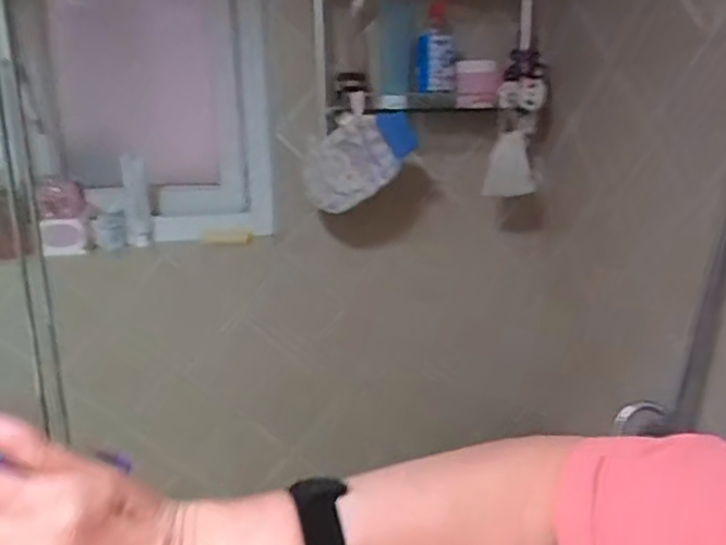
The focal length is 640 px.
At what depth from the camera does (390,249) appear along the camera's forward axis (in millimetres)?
1276

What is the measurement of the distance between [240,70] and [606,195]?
2.520 ft

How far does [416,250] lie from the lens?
128.8 cm

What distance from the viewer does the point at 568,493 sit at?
0.328 meters

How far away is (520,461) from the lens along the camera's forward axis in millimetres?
354

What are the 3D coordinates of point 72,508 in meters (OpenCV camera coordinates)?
(-0.124, 0.101, 0.273)

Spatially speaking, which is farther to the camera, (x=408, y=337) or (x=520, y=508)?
(x=408, y=337)

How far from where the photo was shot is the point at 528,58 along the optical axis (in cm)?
111.2

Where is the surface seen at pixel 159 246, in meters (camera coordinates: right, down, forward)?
(-0.398, -0.050, 1.256)

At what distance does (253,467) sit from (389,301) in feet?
1.517

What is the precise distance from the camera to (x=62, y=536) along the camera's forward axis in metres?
0.267

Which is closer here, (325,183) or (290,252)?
(325,183)

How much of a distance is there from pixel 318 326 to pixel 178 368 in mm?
300

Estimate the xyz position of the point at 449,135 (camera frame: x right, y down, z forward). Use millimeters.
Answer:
(158, -249, 1180)

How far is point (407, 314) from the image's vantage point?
1.393 meters

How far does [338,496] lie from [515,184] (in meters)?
0.947

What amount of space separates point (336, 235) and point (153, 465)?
602mm

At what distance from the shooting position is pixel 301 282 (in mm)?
1294

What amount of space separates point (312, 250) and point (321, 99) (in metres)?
0.291

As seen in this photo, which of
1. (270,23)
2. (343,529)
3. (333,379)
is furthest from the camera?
(333,379)

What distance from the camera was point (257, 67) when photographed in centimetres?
130.1

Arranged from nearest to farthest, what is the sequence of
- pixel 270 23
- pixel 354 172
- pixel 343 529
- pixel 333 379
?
1. pixel 343 529
2. pixel 354 172
3. pixel 270 23
4. pixel 333 379

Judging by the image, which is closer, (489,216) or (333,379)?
(489,216)
